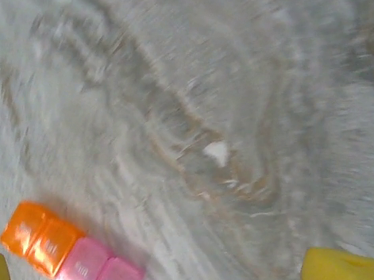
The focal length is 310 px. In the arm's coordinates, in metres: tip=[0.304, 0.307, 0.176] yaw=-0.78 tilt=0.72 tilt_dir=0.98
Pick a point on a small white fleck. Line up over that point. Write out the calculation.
Small white fleck: pixel (217, 152)
Spot straight below the gripper: (187, 244)
Gap right in the picture ≈ 0.027 m
Gap up in the picture ≈ 0.072 m
Picture right, in the arm's axes = (cos(yaw), sin(yaw)) = (cos(-0.78), sin(-0.78)) = (0.711, -0.703)
Picture up, in the arm's axes = (-sin(yaw), cos(yaw)) = (0.703, 0.711)
Move = gap right × picture right + gap up × picture up = 0.027 × (0.711, -0.703) + 0.072 × (0.703, 0.711) = (0.070, 0.032) m
New position = tip + move = (0.304, 0.307) + (0.070, 0.032) = (0.374, 0.339) m
Distance to move = √(0.070² + 0.032²) = 0.077 m
Already lined up (within 0.02 m)? 0.077 ≥ 0.02, so no
